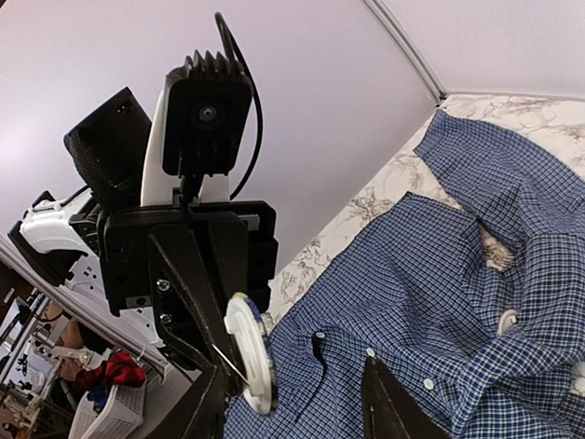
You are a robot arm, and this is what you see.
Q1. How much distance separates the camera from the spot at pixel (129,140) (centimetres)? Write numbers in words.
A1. Nineteen centimetres

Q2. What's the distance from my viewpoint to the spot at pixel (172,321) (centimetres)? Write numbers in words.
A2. Fifteen centimetres

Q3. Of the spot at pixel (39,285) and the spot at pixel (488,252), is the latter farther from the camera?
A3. No

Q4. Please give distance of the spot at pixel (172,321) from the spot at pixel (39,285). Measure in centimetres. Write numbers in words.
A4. Seventy-two centimetres

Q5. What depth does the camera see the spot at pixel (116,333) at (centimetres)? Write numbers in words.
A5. Sixty-nine centimetres

